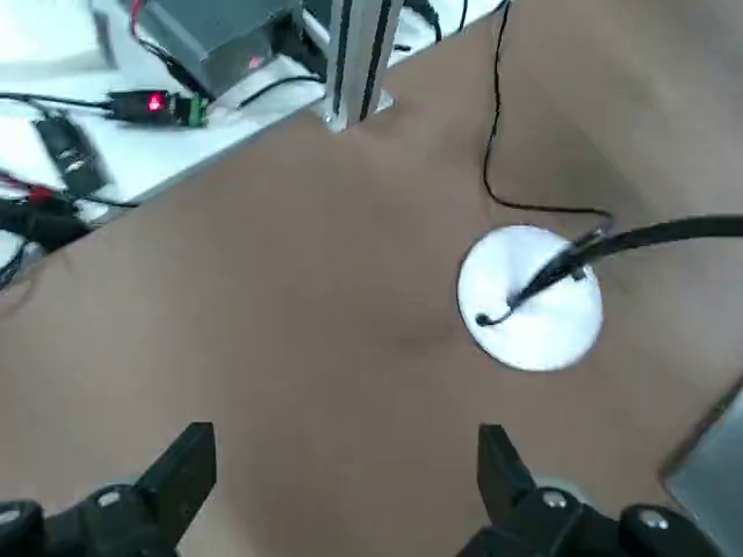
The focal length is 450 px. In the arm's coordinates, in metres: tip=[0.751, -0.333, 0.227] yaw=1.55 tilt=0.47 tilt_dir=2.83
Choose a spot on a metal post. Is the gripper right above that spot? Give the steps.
Metal post: pixel (358, 57)
Where the gripper would land: (328, 434)
Error right in the image ≈ 0.010 m
Error up in the image ≈ 0.287 m
Image right, in the arm's axes = (cos(yaw), sin(yaw)) = (cos(1.55), sin(1.55)) = (0.021, 1.000)
Image up, in the arm's axes = (-sin(yaw), cos(yaw)) = (-1.000, 0.021)
Move = error right · image right + error up · image up = 0.010 · (0.021, 1.000) + 0.287 · (-1.000, 0.021) = (-0.287, 0.016) m
Target = tip + move = (0.751, -0.333) + (-0.287, 0.016) = (0.464, -0.317) m
Distance to move = √((-0.287)² + 0.016²) = 0.287 m
Lined up (within 0.02 m)? 0.287 ≥ 0.02, so no
